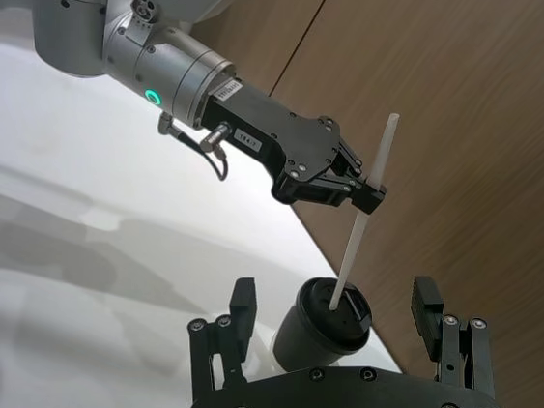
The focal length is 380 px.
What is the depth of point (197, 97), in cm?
25.9
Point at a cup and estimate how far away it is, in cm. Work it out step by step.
Pixel: (319, 330)
Edge pixels: (286, 315), (365, 344)
Size in pixels = √((365 − 286)² + (344 − 315)²) = 84 px
True size ≈ 8.7 cm
Distance from the camera = focal length × true size ÷ size in pixels = 380 × 8.7 ÷ 84 = 39.4 cm
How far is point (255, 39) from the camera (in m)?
0.76
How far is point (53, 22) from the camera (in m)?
0.25
